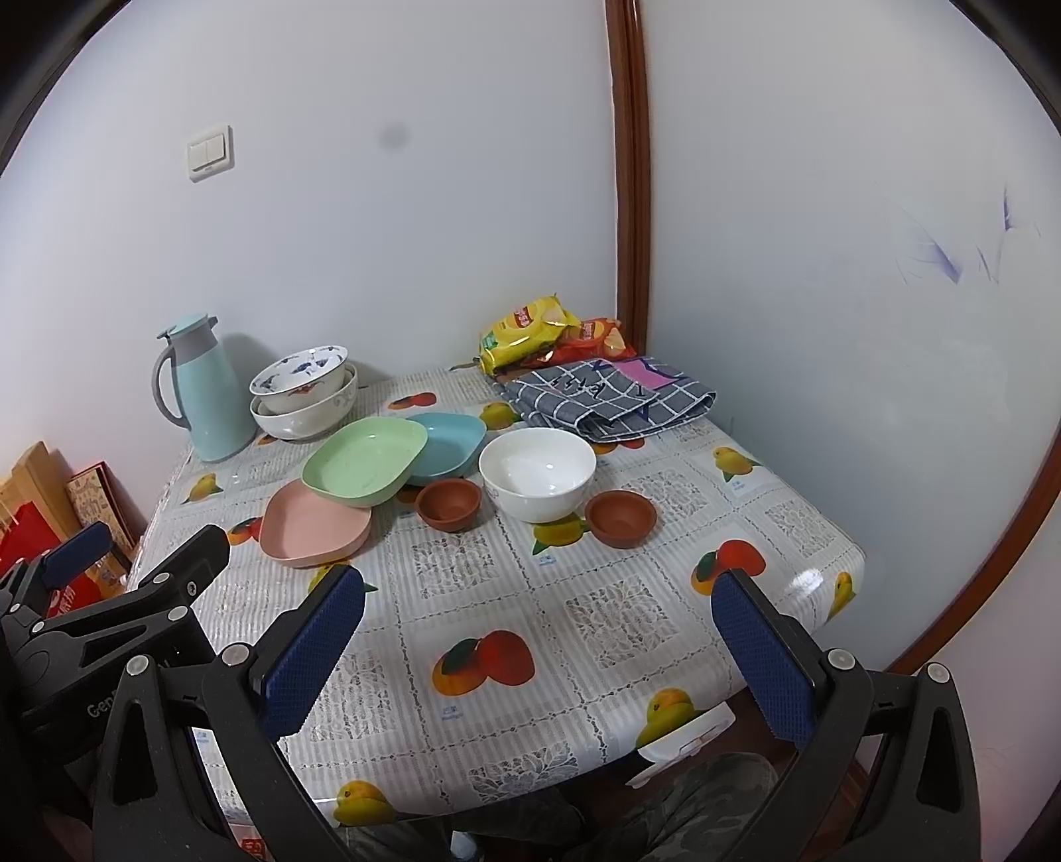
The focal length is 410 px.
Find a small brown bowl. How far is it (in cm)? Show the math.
Location: (621, 519)
Endpoints: (588, 502), (649, 532)
Size in the image = √((649 - 588)² + (532 - 502)²) = 68 px
Actual size ≈ 7.0 cm
Depth = focal length × actual size / size in the image = 410 × 7.0 / 68 = 42.2 cm
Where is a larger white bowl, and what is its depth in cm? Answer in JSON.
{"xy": [536, 471], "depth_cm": 47.6}
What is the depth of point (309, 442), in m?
0.578
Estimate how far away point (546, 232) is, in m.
0.737
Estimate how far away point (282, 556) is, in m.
0.383
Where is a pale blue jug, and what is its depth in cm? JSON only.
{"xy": [211, 399], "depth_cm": 50.4}
